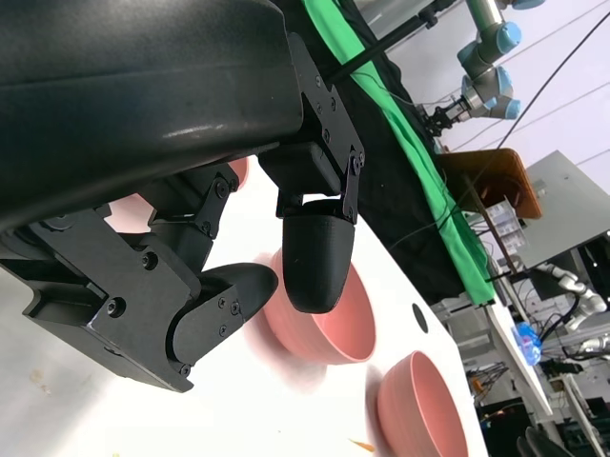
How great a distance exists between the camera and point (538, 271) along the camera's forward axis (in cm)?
264.8

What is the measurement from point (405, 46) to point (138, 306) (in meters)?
1.917

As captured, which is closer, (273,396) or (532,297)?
(273,396)

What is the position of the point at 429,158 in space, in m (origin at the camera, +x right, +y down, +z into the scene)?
(0.340, -0.201, 1.078)

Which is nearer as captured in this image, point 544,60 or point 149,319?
point 149,319

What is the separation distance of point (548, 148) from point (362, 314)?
2.208 meters

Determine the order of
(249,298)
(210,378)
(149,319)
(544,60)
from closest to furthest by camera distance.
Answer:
(149,319) < (249,298) < (210,378) < (544,60)

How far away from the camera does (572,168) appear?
1.507m

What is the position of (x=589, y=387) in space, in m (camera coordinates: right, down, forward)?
(3.813, 2.169, 5.107)

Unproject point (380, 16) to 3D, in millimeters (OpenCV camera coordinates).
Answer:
(278, -837, 1477)

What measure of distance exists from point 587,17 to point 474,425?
6.069 feet

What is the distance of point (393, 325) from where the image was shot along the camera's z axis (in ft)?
1.790

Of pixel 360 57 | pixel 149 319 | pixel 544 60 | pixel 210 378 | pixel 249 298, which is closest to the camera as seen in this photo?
pixel 149 319

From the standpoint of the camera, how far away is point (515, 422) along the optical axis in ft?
7.913

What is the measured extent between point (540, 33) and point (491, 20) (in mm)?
546

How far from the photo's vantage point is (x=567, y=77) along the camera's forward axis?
185.6 cm

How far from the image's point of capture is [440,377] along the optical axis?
0.416 meters

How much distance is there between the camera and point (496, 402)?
263.7 cm

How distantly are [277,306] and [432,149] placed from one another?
44.35 inches

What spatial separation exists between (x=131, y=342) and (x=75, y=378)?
110mm

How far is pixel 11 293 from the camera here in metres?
0.162

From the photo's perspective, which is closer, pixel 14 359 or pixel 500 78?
pixel 14 359

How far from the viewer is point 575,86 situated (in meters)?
1.875
